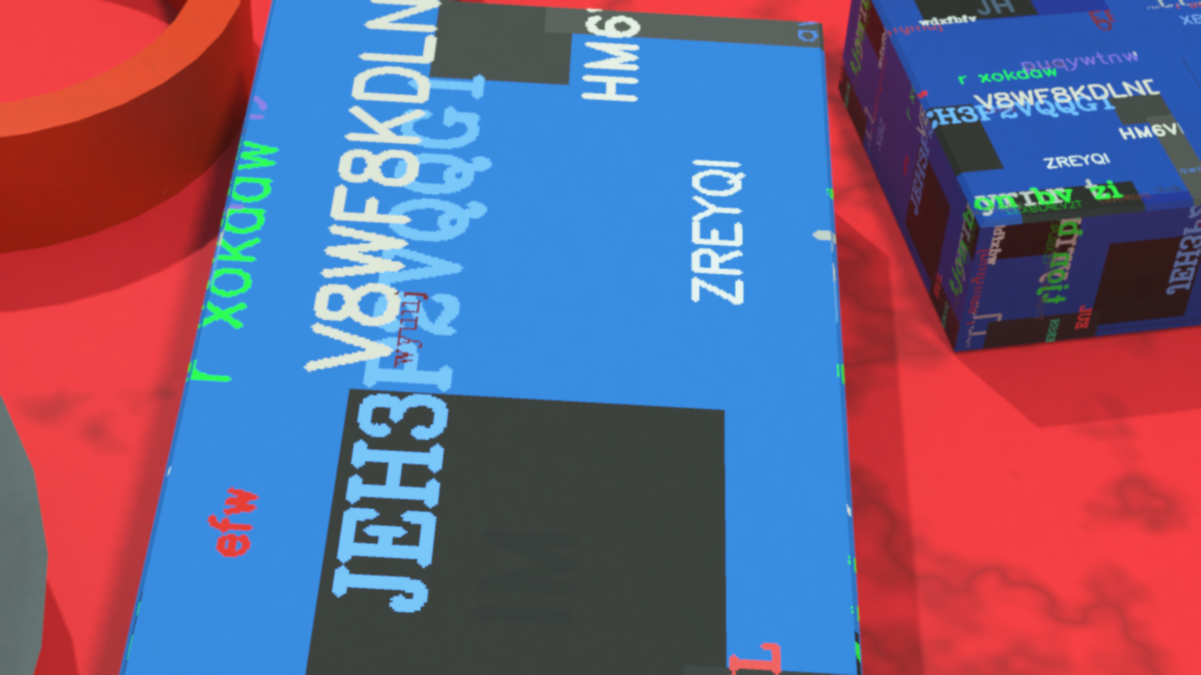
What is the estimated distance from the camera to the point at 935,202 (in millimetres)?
382

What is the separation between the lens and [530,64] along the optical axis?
374 millimetres

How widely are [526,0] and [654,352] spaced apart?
13.7 cm

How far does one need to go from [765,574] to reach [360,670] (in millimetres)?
53

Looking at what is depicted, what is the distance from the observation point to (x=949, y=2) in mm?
403

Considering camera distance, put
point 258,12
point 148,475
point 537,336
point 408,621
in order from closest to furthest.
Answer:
point 408,621, point 537,336, point 148,475, point 258,12

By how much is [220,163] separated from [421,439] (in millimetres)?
111

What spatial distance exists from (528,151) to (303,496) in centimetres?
7.7

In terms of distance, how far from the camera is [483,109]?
36.5cm

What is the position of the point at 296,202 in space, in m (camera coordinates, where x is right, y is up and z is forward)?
(-0.045, 0.020, 0.347)

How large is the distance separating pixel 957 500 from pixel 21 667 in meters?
0.141

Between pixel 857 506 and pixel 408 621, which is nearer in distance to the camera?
pixel 408 621

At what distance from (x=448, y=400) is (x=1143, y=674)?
0.106 meters

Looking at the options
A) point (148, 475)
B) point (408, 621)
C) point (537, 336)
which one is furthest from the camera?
point (148, 475)

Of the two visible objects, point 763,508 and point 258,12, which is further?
point 258,12

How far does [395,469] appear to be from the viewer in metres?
0.309

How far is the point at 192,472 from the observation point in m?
0.307

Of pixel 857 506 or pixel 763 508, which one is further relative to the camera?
pixel 857 506

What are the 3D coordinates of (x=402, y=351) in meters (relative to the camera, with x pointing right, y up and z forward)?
(-0.027, -0.002, 0.325)

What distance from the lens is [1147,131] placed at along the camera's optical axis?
1.247 feet

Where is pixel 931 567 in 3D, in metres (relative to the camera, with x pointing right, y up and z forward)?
(0.049, -0.034, 0.348)

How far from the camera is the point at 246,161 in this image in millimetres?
353

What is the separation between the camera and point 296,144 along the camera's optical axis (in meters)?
0.356
